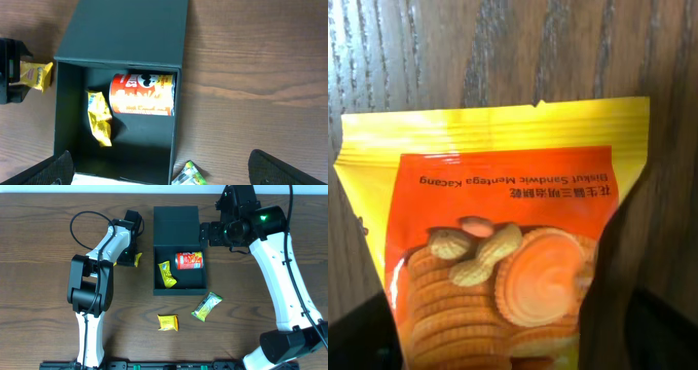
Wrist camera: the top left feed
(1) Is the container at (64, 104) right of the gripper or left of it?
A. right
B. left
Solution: B.
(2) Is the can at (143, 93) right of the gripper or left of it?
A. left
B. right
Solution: A.
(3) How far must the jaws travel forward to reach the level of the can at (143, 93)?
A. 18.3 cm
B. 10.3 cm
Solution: A.
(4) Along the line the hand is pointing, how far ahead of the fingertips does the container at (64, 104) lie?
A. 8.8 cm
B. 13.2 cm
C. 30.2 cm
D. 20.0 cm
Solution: D.
